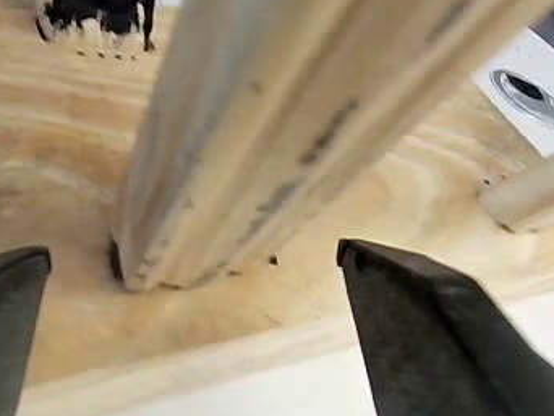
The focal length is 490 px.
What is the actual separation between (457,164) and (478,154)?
0.019 metres

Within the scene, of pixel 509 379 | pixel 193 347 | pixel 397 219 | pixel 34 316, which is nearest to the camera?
pixel 509 379

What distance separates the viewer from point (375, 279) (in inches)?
3.55

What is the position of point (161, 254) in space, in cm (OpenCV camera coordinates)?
(-2.6, 1.0, 10.7)

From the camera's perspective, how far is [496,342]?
0.067m

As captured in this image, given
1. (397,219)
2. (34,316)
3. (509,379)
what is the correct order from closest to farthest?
(509,379), (34,316), (397,219)

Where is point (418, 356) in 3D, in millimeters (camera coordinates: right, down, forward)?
(20, 22, 75)

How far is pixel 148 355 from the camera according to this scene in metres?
0.116

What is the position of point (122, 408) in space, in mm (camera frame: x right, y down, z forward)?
(-36, 47, 113)

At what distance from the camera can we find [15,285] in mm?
80

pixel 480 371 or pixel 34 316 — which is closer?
pixel 480 371

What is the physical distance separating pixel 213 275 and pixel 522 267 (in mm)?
140

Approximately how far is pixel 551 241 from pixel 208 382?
6.67 inches

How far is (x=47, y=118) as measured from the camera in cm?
14.2

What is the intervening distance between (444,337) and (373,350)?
0.072 ft

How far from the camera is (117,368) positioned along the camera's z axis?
112 mm

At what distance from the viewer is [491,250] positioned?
0.205 metres

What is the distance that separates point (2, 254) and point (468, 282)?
77mm

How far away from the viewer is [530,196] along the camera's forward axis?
0.208 meters

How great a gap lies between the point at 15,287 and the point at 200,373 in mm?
55

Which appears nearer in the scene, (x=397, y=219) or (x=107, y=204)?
(x=107, y=204)

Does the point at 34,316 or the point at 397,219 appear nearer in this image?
the point at 34,316

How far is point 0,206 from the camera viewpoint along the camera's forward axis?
0.121 m
